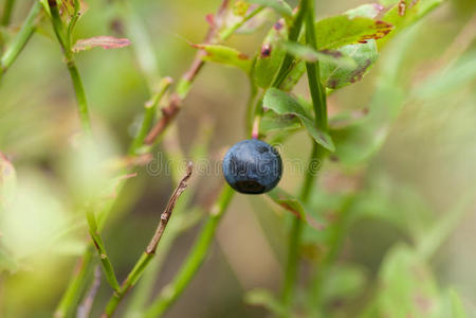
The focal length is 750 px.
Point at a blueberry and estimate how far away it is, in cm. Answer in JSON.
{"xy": [252, 166], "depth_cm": 10.4}
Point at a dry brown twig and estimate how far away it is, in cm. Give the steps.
Location: (168, 211)
Edge pixels: (148, 253), (190, 162)
Size in the image = sqrt((190 - 148)^2 + (253 - 162)^2) = 100 px
Physical size: about 1.3 cm
Distance from the camera = focal length * physical size / size in the image = 750 * 1.3 / 100 = 9.8 cm
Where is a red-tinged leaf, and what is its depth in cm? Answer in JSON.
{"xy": [101, 42], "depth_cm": 10.5}
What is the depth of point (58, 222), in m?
0.132
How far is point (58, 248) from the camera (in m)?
0.128
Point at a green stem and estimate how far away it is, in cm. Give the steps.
Location: (102, 250)
Edge pixels: (87, 208), (115, 289)
Size in the image = sqrt((115 - 87)^2 + (289 - 208)^2) = 86 px
Physical size: about 1.2 cm
Distance from the camera = focal length * physical size / size in the image = 750 * 1.2 / 86 = 10.5 cm
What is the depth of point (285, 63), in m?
0.103
